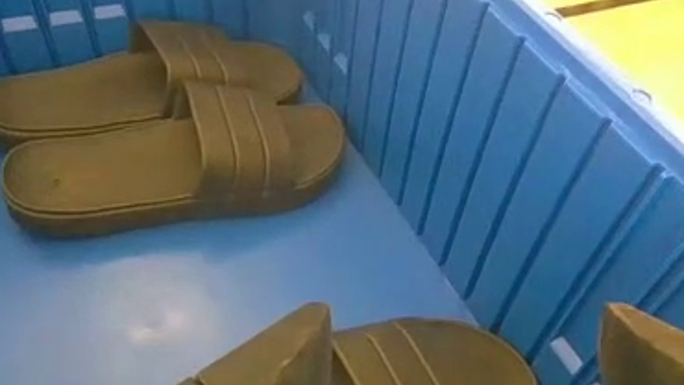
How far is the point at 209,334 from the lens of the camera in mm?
381

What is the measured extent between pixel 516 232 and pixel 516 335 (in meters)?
0.07

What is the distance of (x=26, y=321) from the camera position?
0.38m

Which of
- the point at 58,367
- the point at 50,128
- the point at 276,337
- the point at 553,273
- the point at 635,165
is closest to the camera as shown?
the point at 276,337

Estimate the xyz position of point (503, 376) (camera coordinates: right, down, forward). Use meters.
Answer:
(0.094, 0.107, 0.331)

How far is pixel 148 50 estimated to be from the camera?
0.50m

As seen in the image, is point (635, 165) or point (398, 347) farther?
point (398, 347)

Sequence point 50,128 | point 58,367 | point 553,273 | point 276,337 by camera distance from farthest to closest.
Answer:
point 50,128 → point 58,367 → point 553,273 → point 276,337

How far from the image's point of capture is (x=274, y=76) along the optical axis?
0.50 m

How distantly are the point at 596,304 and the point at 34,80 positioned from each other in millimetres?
436

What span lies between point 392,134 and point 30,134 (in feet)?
0.84

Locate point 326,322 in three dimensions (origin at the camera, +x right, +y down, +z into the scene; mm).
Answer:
(-2, 22, 101)

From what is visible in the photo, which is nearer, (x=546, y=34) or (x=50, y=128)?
(x=546, y=34)

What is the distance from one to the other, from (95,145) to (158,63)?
0.08m

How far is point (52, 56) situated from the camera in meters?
0.52

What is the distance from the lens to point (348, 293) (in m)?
0.41

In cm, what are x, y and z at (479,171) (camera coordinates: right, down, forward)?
(8.0, -1.2, 33.8)

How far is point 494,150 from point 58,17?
36.5 cm

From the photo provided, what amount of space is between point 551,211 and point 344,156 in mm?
225

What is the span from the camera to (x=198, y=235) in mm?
434

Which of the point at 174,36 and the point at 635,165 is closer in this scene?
the point at 635,165

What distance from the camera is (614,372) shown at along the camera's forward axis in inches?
3.61

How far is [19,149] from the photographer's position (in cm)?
43.7
